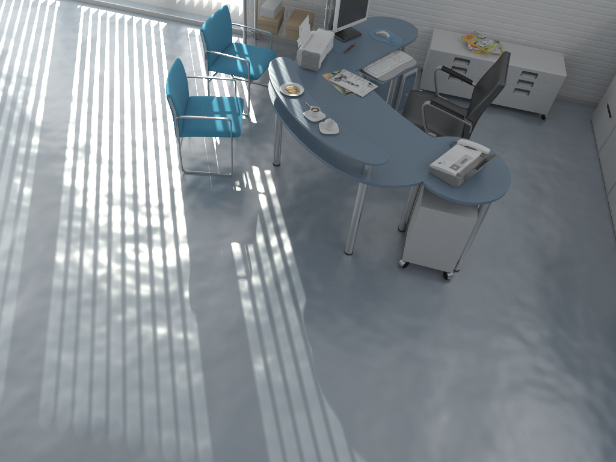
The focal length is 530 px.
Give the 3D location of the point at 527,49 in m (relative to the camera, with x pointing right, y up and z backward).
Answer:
(2.07, 1.71, -5.03)

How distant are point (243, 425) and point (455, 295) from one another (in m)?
1.65

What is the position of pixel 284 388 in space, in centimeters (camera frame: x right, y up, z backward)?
(-13, -90, -307)

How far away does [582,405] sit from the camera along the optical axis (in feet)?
10.4

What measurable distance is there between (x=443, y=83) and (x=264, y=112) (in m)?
1.75

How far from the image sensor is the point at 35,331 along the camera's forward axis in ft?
10.4

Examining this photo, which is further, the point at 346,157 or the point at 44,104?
the point at 44,104

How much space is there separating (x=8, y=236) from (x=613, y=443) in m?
4.00

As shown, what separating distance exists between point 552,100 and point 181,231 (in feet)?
11.8

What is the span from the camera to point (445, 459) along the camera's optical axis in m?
2.87

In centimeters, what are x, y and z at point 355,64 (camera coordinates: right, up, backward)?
(36, 127, -406)

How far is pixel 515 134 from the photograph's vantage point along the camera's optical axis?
493 cm

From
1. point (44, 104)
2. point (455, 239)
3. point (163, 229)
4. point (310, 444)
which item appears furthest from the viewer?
point (44, 104)

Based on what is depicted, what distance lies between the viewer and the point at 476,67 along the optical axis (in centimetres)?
491

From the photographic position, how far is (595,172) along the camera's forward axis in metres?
4.65

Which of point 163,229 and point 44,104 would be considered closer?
point 163,229

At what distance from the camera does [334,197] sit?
13.6 ft

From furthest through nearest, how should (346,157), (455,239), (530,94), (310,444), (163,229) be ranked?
(530,94) → (163,229) → (455,239) → (346,157) → (310,444)

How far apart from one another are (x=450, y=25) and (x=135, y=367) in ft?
13.8

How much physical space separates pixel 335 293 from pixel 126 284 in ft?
4.47

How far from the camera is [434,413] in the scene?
9.98 feet

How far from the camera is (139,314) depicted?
331 centimetres
